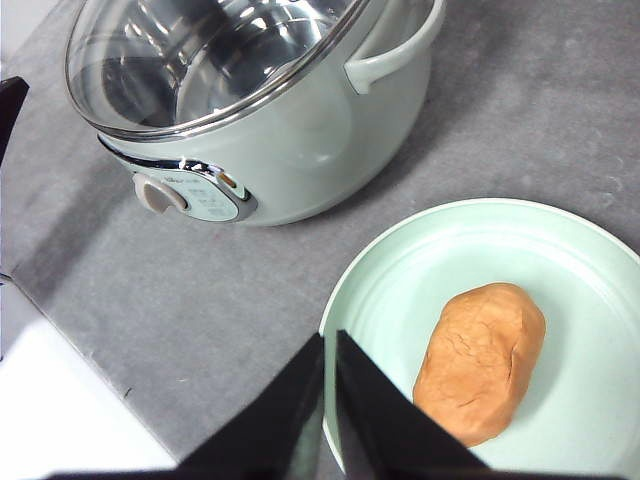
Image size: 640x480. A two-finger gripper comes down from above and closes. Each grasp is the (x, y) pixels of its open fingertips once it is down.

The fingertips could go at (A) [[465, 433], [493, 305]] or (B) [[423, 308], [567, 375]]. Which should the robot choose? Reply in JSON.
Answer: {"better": "B", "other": "too_narrow"}

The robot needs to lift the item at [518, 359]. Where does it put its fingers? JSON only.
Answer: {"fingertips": [[419, 334], [553, 388]]}

